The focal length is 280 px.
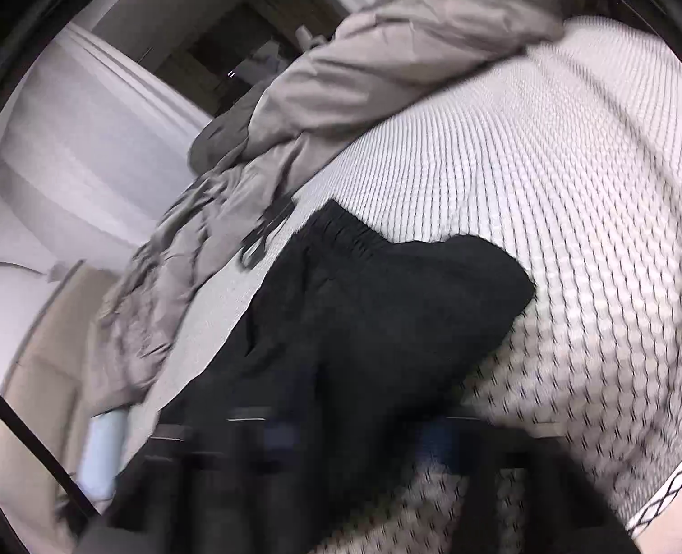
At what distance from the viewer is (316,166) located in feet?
1.67

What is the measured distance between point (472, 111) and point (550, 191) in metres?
0.19

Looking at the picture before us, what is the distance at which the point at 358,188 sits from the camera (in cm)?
34.7

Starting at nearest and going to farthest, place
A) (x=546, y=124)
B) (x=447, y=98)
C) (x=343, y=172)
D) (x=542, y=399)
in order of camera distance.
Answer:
(x=542, y=399), (x=546, y=124), (x=447, y=98), (x=343, y=172)

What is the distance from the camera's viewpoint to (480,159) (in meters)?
0.21

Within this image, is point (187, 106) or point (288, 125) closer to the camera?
point (288, 125)

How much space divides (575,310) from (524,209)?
0.08 meters

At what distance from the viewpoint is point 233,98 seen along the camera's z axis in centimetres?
259.3

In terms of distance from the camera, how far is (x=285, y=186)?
1.760ft

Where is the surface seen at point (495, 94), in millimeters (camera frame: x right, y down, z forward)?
(187, -232, 251)

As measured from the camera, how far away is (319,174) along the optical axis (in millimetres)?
502

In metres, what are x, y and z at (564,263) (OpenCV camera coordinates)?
(0.124, -0.009, 0.118)

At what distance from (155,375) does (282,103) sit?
78.1 centimetres

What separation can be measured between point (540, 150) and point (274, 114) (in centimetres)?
48.8

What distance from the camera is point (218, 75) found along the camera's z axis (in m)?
2.52

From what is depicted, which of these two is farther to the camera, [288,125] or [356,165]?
[288,125]

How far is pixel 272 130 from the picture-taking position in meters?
0.51

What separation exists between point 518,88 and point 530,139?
4.93 inches

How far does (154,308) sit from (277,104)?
0.68 metres

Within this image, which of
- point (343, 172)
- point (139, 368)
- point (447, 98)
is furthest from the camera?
point (139, 368)

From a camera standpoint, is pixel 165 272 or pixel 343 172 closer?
pixel 343 172

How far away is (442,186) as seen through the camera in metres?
0.23

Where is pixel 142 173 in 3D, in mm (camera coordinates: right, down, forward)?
(-1283, -681, 1366)
